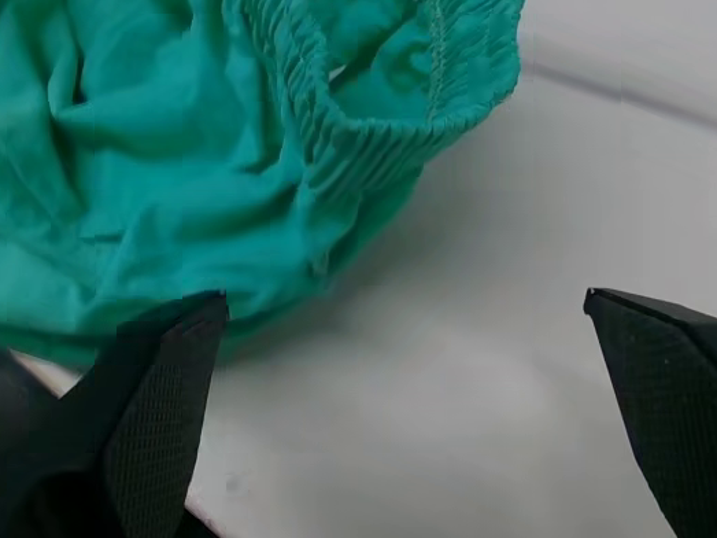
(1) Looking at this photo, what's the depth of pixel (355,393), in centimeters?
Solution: 14.3
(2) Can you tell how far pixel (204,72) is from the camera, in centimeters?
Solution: 16.5
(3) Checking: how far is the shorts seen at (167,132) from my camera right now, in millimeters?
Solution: 163
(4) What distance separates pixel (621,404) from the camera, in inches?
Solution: 3.7
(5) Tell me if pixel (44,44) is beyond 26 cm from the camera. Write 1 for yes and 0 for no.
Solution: 0
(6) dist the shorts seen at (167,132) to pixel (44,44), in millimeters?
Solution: 54
